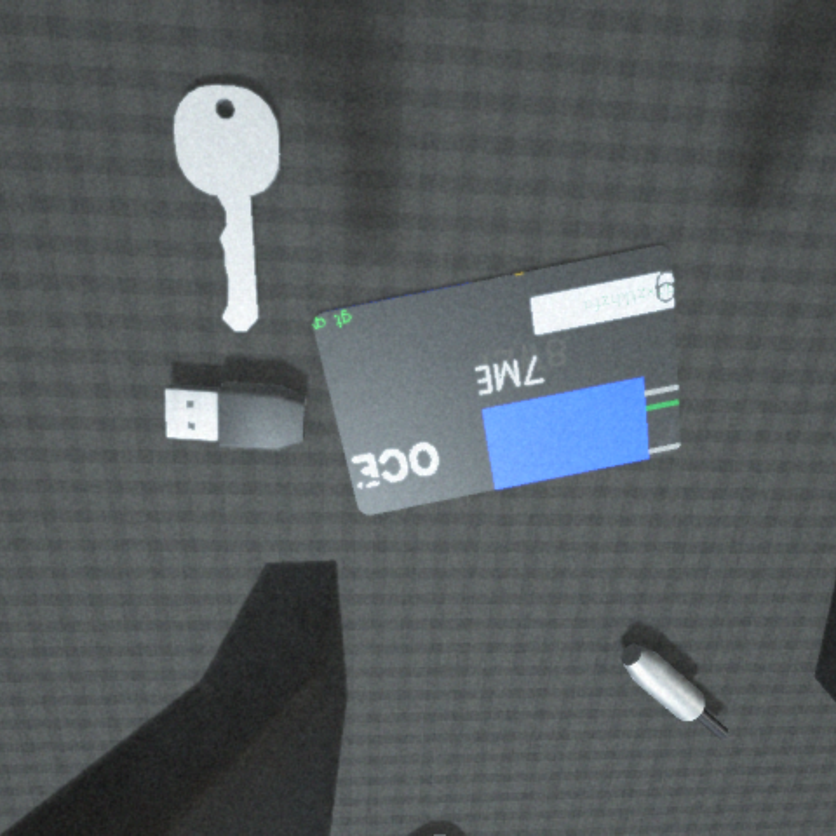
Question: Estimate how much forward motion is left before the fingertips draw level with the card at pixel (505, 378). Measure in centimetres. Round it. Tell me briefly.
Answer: Roughly 7 centimeters ahead of the tips.

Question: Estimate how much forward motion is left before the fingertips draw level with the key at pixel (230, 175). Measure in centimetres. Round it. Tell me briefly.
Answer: Roughly 7 centimeters ahead of the tips.

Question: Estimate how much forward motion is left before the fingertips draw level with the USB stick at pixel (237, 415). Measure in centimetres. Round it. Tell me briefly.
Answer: Roughly 6 centimeters ahead of the tips.

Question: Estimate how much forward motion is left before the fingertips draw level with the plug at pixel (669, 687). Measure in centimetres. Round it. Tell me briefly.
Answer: Roughly 7 centimeters ahead of the tips.

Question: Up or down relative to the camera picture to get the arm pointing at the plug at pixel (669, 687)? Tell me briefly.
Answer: That's a move down.

